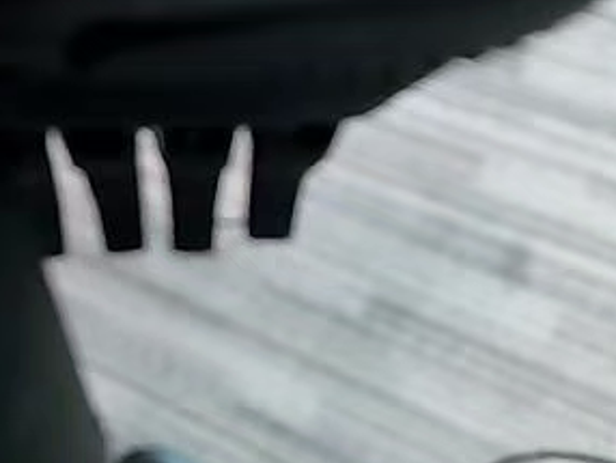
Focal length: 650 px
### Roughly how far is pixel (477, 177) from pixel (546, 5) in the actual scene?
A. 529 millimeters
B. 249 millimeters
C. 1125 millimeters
A

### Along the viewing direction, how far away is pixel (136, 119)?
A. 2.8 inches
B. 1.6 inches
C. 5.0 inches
A

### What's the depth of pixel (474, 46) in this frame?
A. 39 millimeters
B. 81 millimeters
B

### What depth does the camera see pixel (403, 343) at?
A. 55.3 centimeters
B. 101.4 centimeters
A

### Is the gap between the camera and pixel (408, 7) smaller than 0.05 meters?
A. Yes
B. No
B

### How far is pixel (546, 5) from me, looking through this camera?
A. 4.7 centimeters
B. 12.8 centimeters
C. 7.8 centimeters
C

